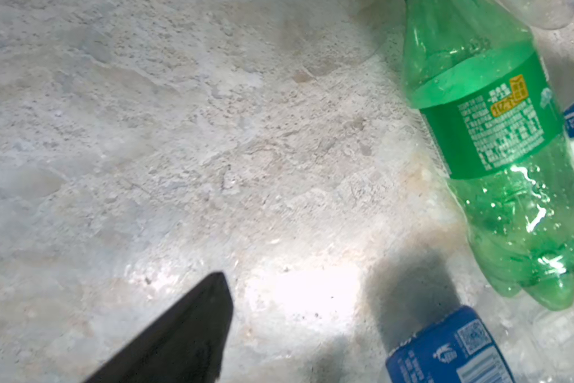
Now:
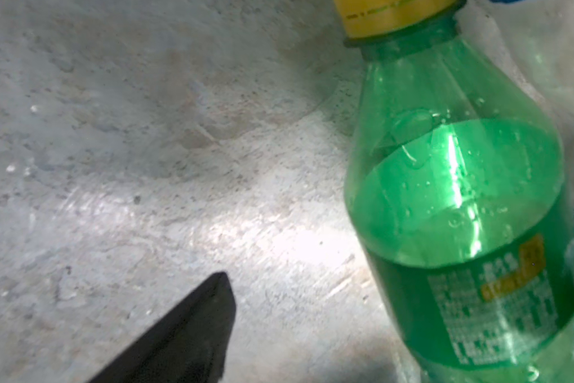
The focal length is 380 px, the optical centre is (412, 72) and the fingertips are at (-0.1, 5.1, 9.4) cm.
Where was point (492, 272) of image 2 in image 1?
[495, 96]
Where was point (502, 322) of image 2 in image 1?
[507, 132]
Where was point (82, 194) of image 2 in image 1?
[237, 114]
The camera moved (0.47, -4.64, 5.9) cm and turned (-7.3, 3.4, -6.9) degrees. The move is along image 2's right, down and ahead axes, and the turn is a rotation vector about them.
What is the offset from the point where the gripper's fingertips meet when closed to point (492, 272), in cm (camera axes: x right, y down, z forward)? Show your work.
Same point in image 1: (495, 96)
Lens distortion: small
With the camera's turn undone = (495, 96) rotated by (7.3, -3.4, 6.9) degrees = (471, 56)
Shift in y = 56 - 272 = -216 px
Pixels from centre = 56 - 72 = -16 px
Depth = (focal length × move down - pixels from centre × move ahead) / shift = (380 × (-4.64) - (-16) × 5.9) / (-216) = (-1763.2 - (-94.4)) / (-216) = -1668.8 / (-216) = 7.7 cm
Right of the camera ≈ 1.6 cm
Down from the camera ≈ 3.8 cm
Offset = (right, down, depth) - fingertips = (1.6, 3.8, 7.7) - (-0.1, 5.1, 9.4) = (1.7, -1.3, -1.7) cm
Between the fingers? no
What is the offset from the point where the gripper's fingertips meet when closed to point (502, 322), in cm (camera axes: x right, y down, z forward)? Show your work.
Same point in image 1: (507, 132)
Lens distortion: small
With the camera's turn undone = (507, 132) rotated by (7.3, -3.4, 6.9) degrees = (478, 92)
Shift in y = 92 - 322 = -230 px
Pixels from centre = 92 - 72 = 20 px
Depth = (focal length × move down - pixels from centre × move ahead) / shift = (380 × (-4.64) - 20 × 5.9) / (-230) = (-1763.2 - 118) / (-230) = -1881.2 / (-230) = 8.2 cm
Right of the camera ≈ 1.9 cm
Down from the camera ≈ 5.0 cm
Offset = (right, down, depth) - fingertips = (1.9, 5.0, 8.2) - (-0.1, 5.1, 9.4) = (2.0, -0.1, -1.2) cm
Between the fingers? maybe
